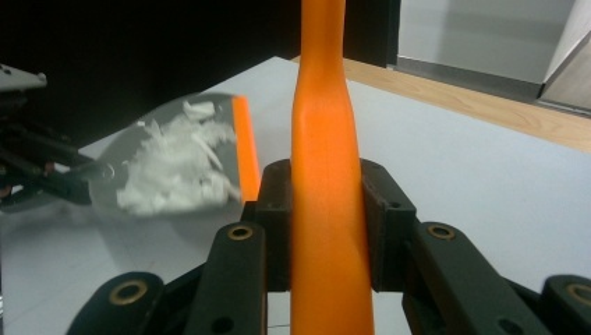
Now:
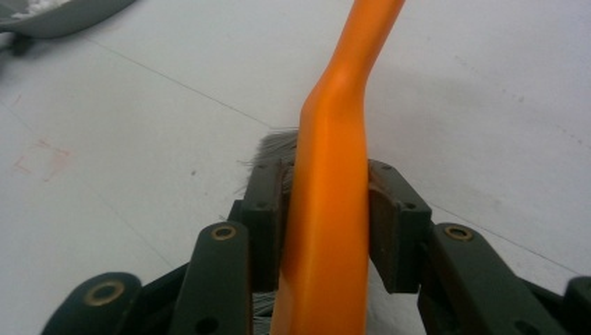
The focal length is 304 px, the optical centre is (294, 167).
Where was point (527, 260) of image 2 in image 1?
out of view
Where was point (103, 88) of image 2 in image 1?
hidden
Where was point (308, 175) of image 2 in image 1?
moved
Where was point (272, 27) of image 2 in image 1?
hidden
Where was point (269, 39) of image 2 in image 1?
hidden
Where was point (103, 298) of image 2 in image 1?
on the gripper
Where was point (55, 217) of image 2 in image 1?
out of view
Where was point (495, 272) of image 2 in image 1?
on the gripper
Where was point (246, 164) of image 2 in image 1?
out of view
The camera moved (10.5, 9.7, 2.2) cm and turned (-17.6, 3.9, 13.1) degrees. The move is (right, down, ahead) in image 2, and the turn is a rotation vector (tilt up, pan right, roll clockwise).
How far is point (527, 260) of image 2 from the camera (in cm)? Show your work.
Same point in image 1: out of view, so can't triangulate
Estimated depth ≈ 12.0 cm
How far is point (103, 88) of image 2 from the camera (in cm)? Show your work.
Same point in image 1: hidden, so can't triangulate
Estimated depth ≈ 24.2 cm
